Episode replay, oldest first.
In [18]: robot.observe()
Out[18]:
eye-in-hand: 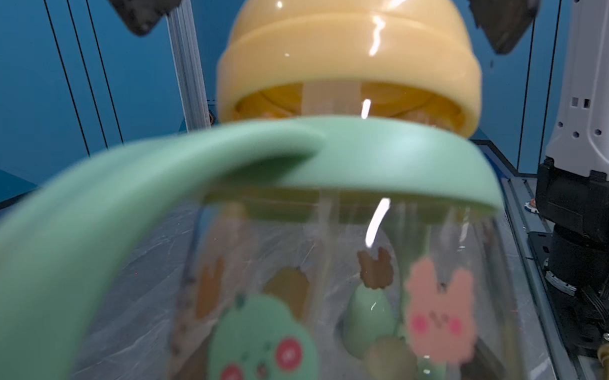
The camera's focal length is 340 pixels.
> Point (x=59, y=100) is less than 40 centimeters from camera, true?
No
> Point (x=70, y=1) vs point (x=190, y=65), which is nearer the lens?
point (x=70, y=1)
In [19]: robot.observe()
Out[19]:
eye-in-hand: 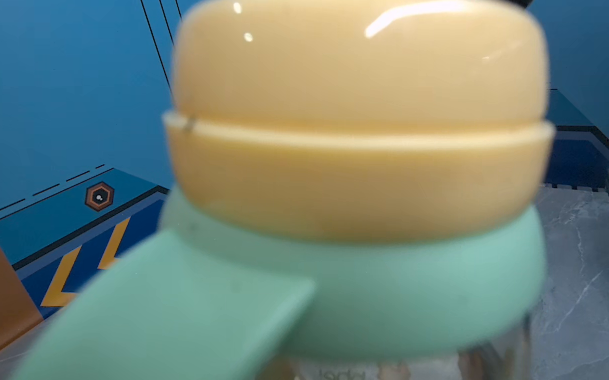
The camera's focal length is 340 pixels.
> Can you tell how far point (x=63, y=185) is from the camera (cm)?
57.8
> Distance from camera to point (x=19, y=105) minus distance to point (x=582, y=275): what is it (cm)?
13.9
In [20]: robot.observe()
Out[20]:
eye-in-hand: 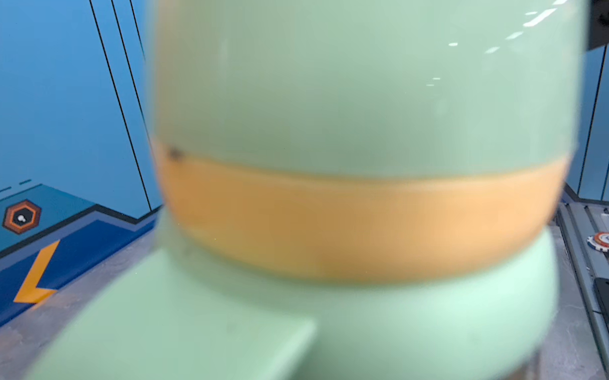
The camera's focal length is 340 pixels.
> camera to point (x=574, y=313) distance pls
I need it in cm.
39.1
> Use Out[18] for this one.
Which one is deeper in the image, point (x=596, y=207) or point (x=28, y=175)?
point (x=28, y=175)
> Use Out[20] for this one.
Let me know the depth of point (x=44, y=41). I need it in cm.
53.2
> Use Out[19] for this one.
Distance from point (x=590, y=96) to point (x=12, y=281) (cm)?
93.9
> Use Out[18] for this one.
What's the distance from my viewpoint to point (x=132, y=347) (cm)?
38.7
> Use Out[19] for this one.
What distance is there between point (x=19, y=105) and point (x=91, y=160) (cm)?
11.8
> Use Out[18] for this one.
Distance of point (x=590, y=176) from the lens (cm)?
29.0
